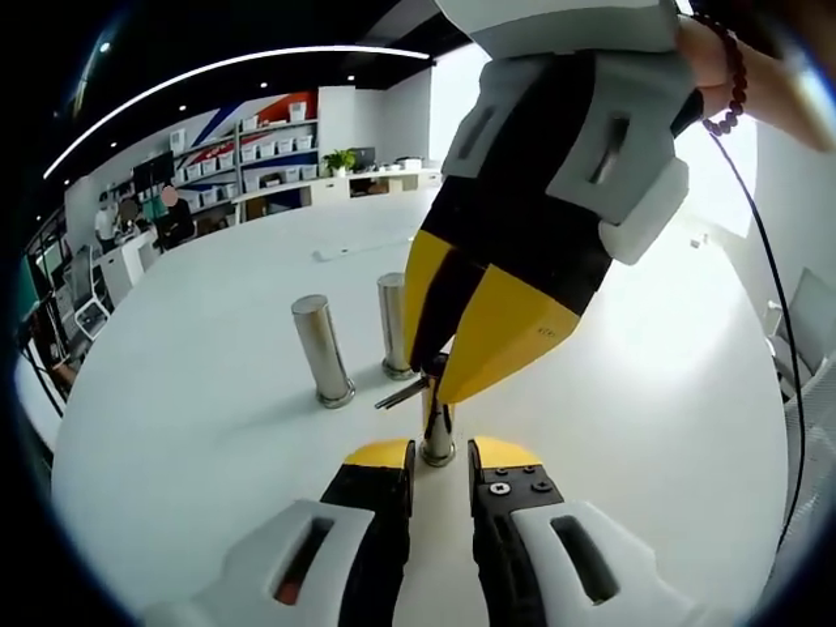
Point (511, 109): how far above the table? It's 0.149 metres up.
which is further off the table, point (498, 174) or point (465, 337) It's point (498, 174).
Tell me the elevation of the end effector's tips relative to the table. I'd estimate 0.017 metres.
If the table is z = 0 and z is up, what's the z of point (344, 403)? Its height is 0.000 metres.
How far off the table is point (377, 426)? Its height is 0.000 metres.
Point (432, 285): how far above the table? It's 0.088 metres up.
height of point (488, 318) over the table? Its height is 0.089 metres.
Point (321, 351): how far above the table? It's 0.041 metres up.
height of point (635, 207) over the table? Its height is 0.124 metres.
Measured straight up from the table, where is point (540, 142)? It's 0.137 metres up.
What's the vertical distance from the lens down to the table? The camera is at 0.128 metres.
